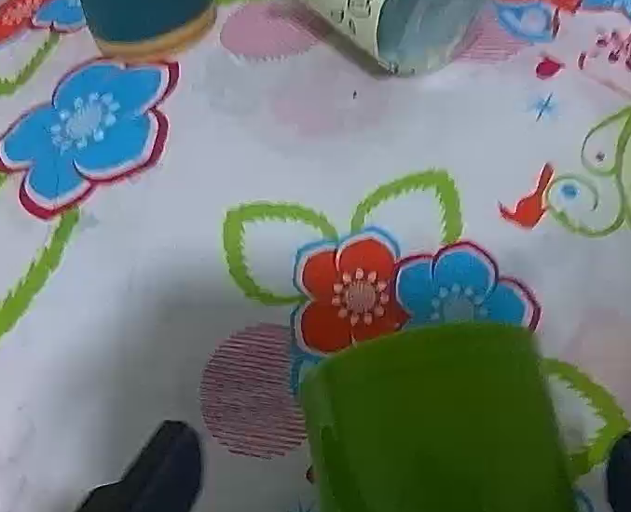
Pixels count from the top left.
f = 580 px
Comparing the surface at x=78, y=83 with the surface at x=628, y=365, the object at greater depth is the surface at x=78, y=83.
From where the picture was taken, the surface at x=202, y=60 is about 236 mm away.
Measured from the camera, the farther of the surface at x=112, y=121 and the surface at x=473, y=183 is the surface at x=112, y=121.
